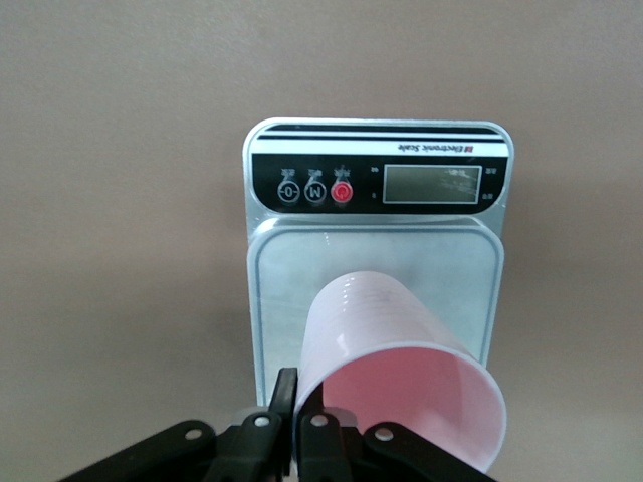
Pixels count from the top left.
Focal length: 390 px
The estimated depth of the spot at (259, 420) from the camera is 118 millimetres.
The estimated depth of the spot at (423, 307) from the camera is 183 millimetres.
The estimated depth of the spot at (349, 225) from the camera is 217 millimetres.
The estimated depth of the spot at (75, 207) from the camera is 232 millimetres.
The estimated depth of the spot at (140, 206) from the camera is 233 millimetres.
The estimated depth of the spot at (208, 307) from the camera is 258 millimetres.
